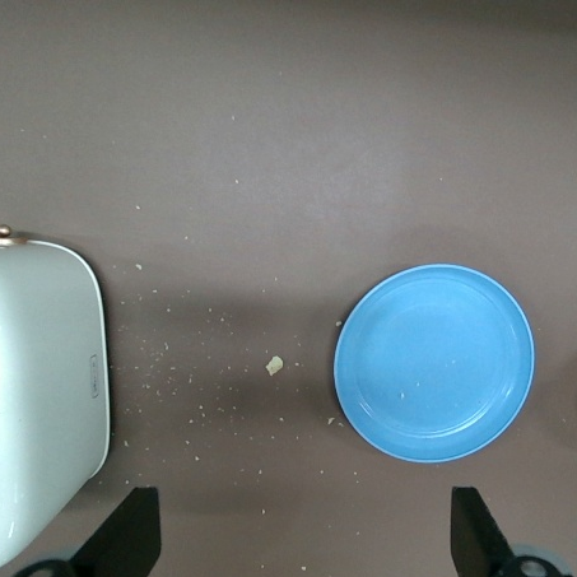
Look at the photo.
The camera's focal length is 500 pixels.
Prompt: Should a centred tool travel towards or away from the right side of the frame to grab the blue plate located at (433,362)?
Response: Towards

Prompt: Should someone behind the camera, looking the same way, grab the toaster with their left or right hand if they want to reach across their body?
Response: Right

